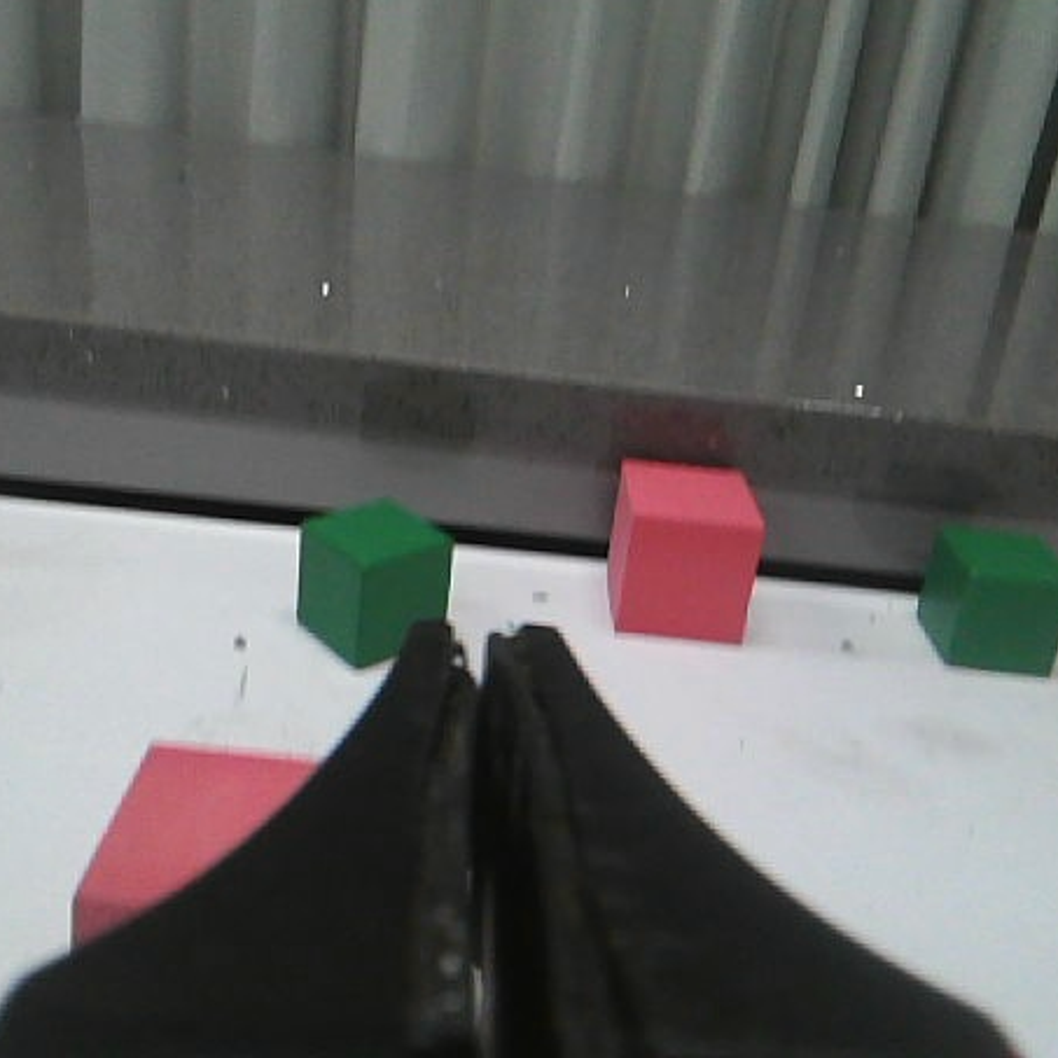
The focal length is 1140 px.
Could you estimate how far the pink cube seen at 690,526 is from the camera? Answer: 506 millimetres
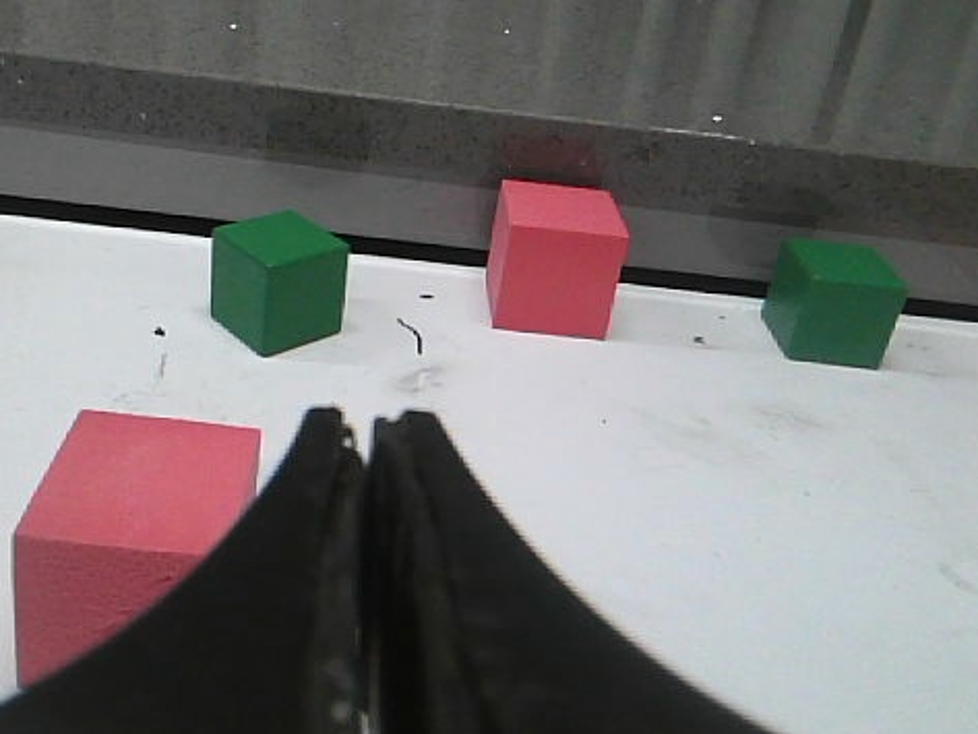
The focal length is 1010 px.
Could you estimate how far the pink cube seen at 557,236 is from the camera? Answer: 501 millimetres
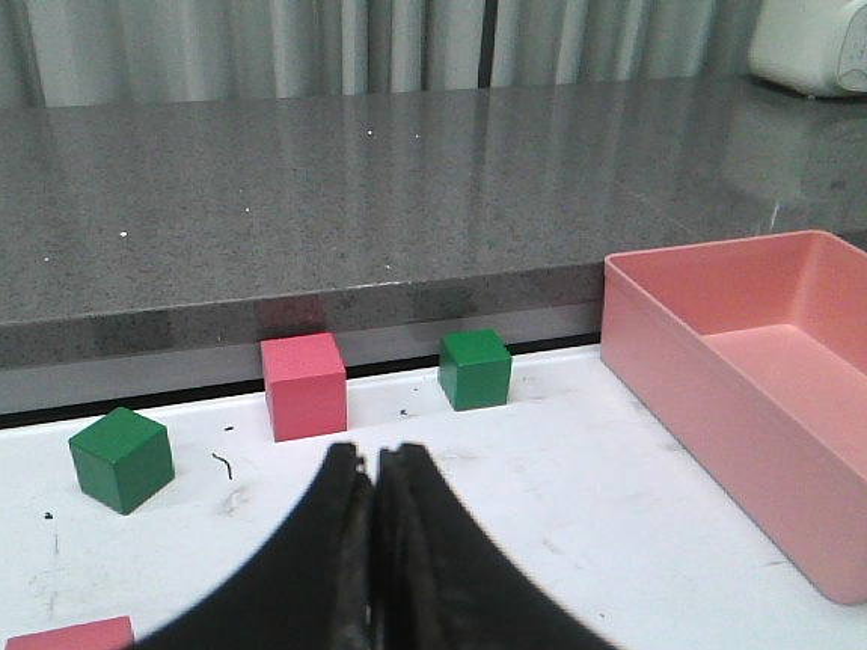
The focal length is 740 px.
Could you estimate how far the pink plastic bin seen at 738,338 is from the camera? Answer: 735 millimetres
